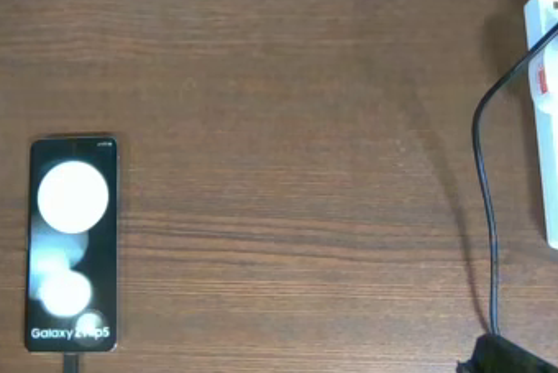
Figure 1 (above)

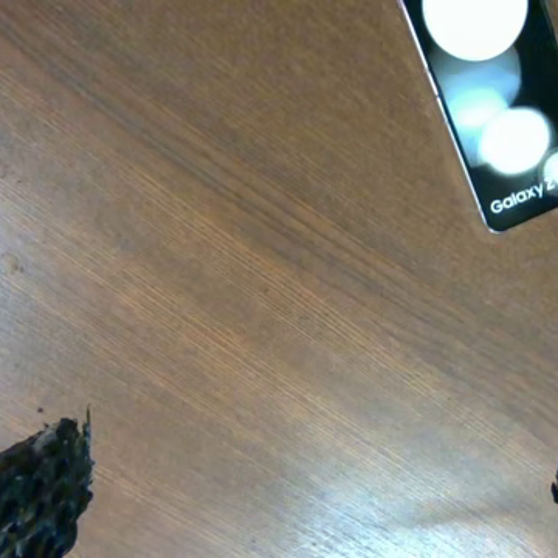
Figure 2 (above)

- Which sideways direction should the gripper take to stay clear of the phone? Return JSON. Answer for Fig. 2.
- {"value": "left"}
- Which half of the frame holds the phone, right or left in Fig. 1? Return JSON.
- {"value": "left"}
